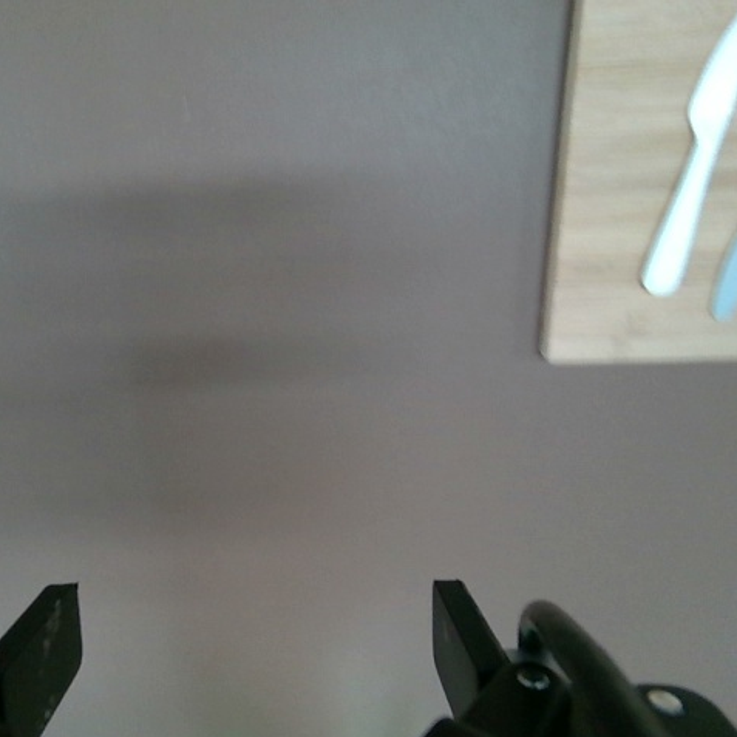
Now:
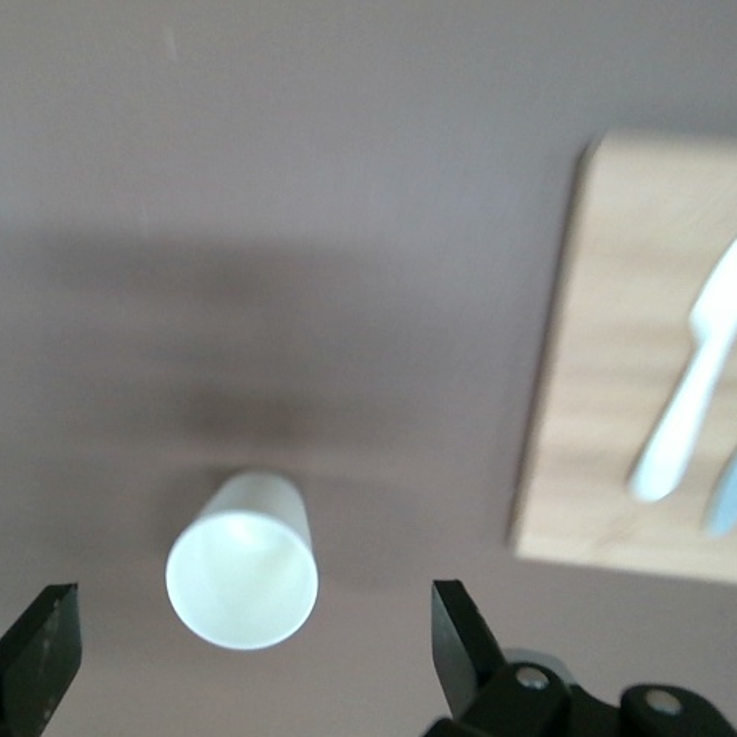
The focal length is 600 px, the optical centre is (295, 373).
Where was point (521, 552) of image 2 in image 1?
[551, 358]
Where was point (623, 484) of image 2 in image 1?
[635, 283]
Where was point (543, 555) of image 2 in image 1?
[570, 358]
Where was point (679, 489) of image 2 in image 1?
[683, 281]
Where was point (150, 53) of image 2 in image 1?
out of view
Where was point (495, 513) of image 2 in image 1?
[524, 329]
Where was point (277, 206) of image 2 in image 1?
[301, 74]
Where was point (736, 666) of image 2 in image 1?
out of view
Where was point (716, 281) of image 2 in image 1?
[706, 82]
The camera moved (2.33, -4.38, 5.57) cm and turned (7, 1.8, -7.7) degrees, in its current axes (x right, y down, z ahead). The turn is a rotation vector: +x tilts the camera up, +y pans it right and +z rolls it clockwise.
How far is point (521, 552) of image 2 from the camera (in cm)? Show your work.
In image 1: (551, 358)
Lens distortion: small
With the camera's turn undone = (551, 358) rotated by (-7, -1.8, 7.7) degrees = (526, 464)
Parallax in y = 464 - 552 = -88 px
Pixels from centre = 464 - 373 = 91 px
Depth = (focal length * move down - pixels from centre * move ahead) / parallax = (600 * (-4.38) - 91 * 5.57) / (-88) = (-2628 - 506.87) / (-88) = -3134.87 / (-88) = 35.6 cm
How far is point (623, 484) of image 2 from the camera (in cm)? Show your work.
In image 1: (635, 283)
Lens distortion: small
With the camera's turn undone = (635, 283) rotated by (-7, -1.8, 7.7) degrees = (612, 402)
Parallax in y = 402 - 484 = -82 px
Pixels from centre = 402 - 373 = 29 px
Depth = (focal length * move down - pixels from centre * move ahead) / parallax = (600 * (-4.38) - 29 * 5.57) / (-82) = (-2628 - 161.53) / (-82) = -2789.53 / (-82) = 34.0 cm
